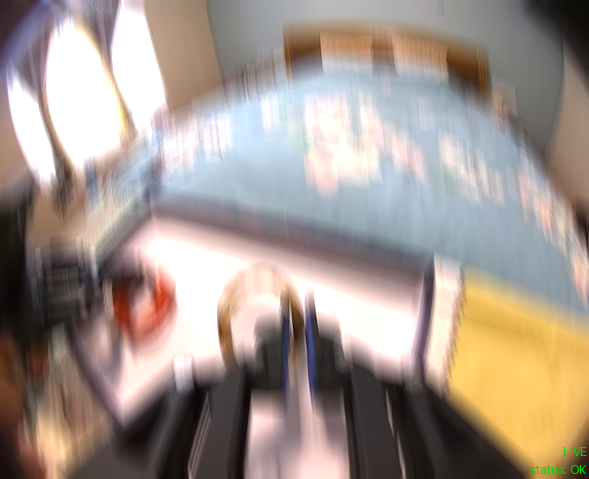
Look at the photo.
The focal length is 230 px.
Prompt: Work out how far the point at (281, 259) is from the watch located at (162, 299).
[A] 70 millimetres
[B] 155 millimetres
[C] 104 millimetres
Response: [C] 104 millimetres

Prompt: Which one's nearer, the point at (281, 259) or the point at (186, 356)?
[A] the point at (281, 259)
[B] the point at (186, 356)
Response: [B] the point at (186, 356)

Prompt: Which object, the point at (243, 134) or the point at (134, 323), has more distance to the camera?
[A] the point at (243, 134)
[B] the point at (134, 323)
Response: [A] the point at (243, 134)

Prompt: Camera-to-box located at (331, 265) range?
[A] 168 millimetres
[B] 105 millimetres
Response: [A] 168 millimetres

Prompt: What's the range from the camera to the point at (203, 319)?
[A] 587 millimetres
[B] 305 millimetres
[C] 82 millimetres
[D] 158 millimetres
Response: [D] 158 millimetres

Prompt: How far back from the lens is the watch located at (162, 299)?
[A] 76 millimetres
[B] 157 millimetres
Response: [B] 157 millimetres

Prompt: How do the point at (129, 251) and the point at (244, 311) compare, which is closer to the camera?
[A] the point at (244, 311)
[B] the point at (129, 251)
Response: [A] the point at (244, 311)

